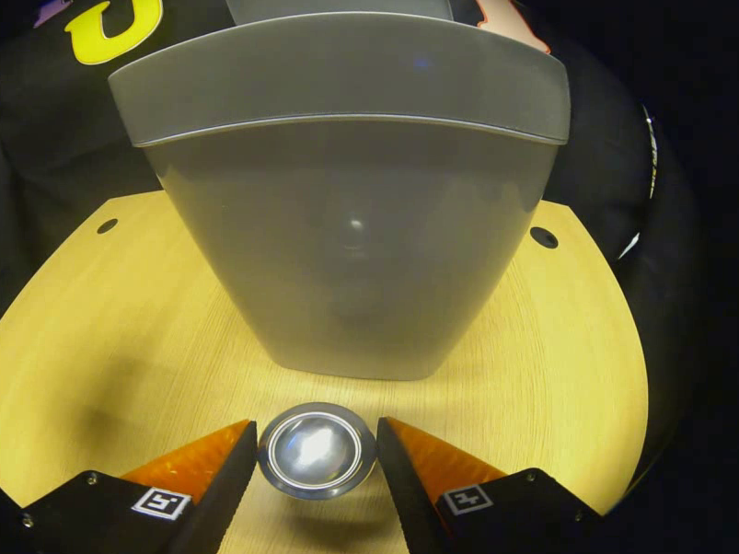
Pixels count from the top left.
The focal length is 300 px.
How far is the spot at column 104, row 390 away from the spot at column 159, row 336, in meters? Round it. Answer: 0.11
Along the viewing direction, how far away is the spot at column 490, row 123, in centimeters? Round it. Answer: 8
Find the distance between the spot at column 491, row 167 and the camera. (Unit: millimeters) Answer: 94
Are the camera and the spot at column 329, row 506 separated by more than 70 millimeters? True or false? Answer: True.
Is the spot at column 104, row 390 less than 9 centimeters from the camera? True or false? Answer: False.
